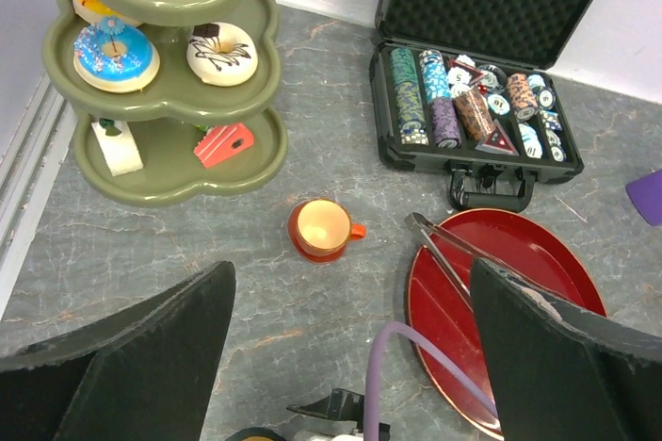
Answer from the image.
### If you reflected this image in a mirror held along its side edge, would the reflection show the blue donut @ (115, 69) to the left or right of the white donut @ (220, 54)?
Right.

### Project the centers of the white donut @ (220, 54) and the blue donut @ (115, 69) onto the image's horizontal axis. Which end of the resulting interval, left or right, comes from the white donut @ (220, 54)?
Right.

